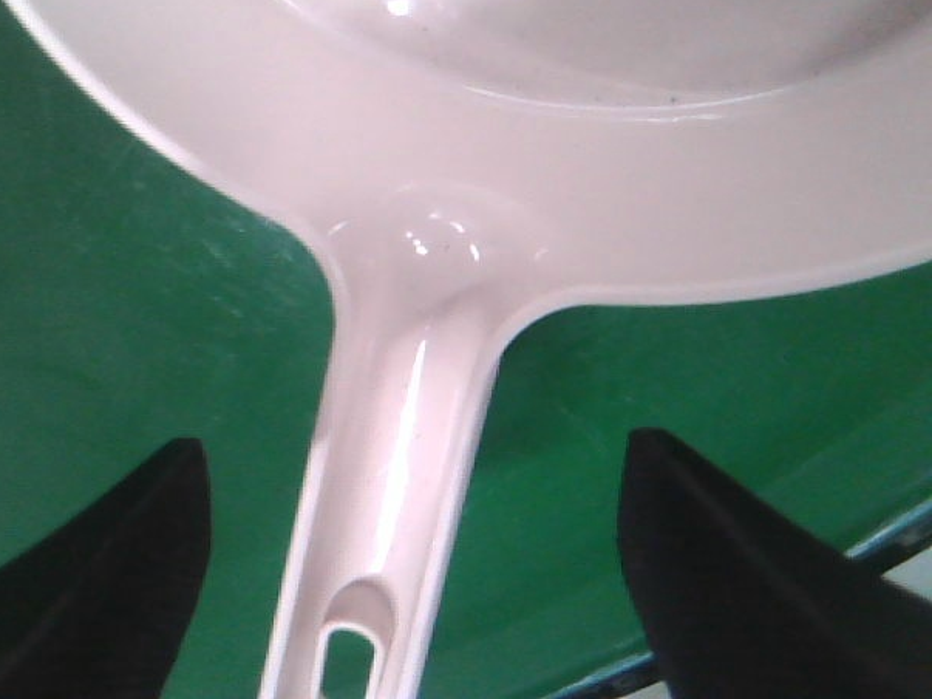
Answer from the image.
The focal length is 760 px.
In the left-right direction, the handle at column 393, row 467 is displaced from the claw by 4 millimeters to the left.
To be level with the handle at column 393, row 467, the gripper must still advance 18 millimeters.
